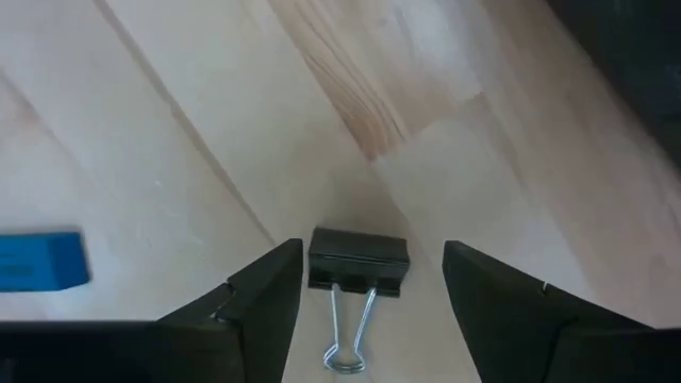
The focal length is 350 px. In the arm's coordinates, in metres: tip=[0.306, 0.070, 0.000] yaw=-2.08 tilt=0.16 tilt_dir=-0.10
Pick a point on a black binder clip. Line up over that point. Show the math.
Black binder clip: pixel (358, 261)
Going straight down, the gripper lands at: (374, 248)
Offset right in the picture: about -0.005 m
Offset up in the picture: about -0.003 m
Picture right, in the arm's axes = (cos(yaw), sin(yaw)) = (cos(-2.08), sin(-2.08)) = (-0.487, -0.873)
Picture up, in the arm's axes = (-sin(yaw), cos(yaw)) = (0.873, -0.487)
Move = offset right * picture right + offset up * picture up = -0.005 * (-0.487, -0.873) + (-0.003) * (0.873, -0.487) = (0.000, 0.006) m
Target = tip + move = (0.306, 0.070) + (0.000, 0.006) = (0.306, 0.076) m
Distance to move = sqrt(0.000^2 + 0.006^2) = 0.006 m
Lined up before moving (within 0.02 m)? 0.006 < 0.02, so yes
